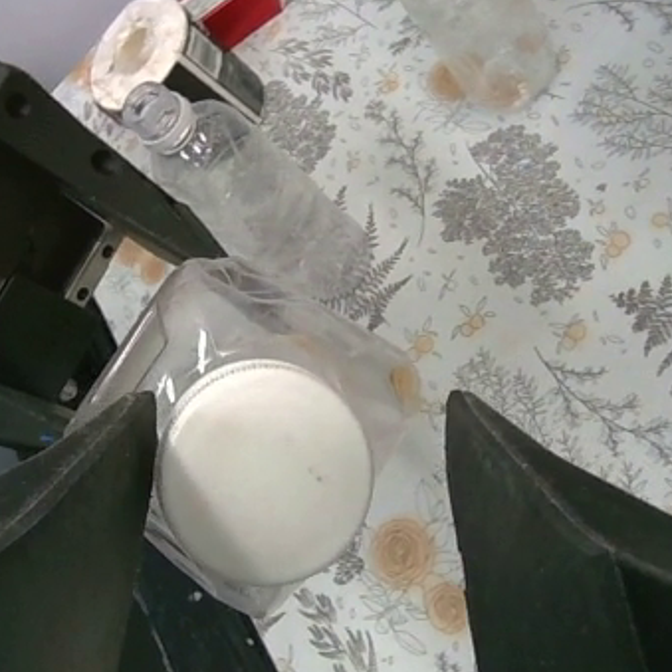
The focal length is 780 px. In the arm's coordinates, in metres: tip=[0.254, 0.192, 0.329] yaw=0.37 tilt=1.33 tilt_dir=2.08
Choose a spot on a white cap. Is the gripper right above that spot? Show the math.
White cap: at (264, 466)
Spot straight below the gripper: (300, 408)
Error right in the image ≈ -0.002 m
Error up in the image ≈ -0.013 m
Image right, in the arm's axes = (cos(yaw), sin(yaw)) = (cos(0.37), sin(0.37)) = (0.932, 0.362)
Image up, in the arm's axes = (-sin(yaw), cos(yaw)) = (-0.362, 0.932)
Move = error right × image right + error up × image up = -0.002 × (0.932, 0.362) + (-0.013) × (-0.362, 0.932) = (0.003, -0.013) m
Goal = tip + move = (0.254, 0.192) + (0.003, -0.013) = (0.257, 0.179) m
Length of the move = √(0.003² + (-0.013)²) = 0.013 m
Lined up (within 0.02 m)? 0.013 < 0.02, so yes
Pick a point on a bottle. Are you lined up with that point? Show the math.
Bottle: at (217, 161)
Spot straight below the gripper: (300, 408)
Error right in the image ≈ -0.141 m
Error up in the image ≈ 0.194 m
Image right, in the arm's axes = (cos(yaw), sin(yaw)) = (cos(0.37), sin(0.37)) = (0.932, 0.362)
Image up, in the arm's axes = (-sin(yaw), cos(yaw)) = (-0.362, 0.932)
Move = error right × image right + error up × image up = -0.141 × (0.932, 0.362) + 0.194 × (-0.362, 0.932) = (-0.202, 0.130) m
Goal = tip + move = (0.254, 0.192) + (-0.202, 0.130) = (0.052, 0.322) m
Length of the move = √((-0.202)² + 0.130²) = 0.240 m
Lined up (within 0.02 m)? 0.240 ≥ 0.02, so no
